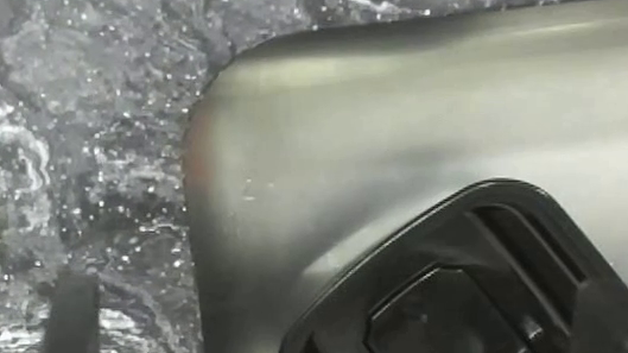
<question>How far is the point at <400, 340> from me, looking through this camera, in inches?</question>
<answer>17.5 inches</answer>
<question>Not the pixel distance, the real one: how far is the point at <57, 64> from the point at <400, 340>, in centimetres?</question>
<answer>24.7 centimetres</answer>
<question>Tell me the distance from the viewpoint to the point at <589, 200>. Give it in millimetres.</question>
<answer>451 millimetres</answer>
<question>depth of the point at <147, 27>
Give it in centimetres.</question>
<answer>26.6 centimetres</answer>
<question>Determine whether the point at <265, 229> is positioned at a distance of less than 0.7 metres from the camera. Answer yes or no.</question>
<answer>Yes</answer>
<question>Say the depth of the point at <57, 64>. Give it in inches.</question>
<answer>10.4 inches</answer>
